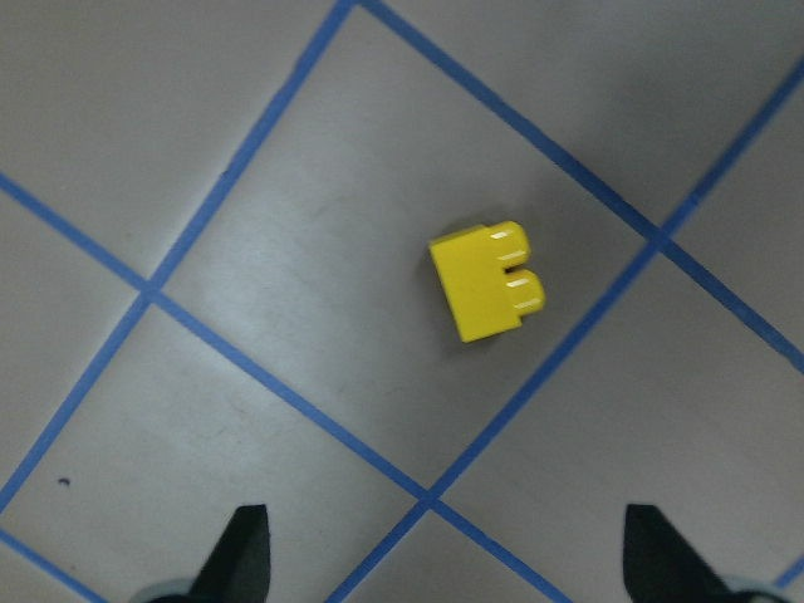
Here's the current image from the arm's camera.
horizontal and vertical gripper correction for the yellow block seen at [490, 295]: right: 3.7 cm and up: 4.1 cm
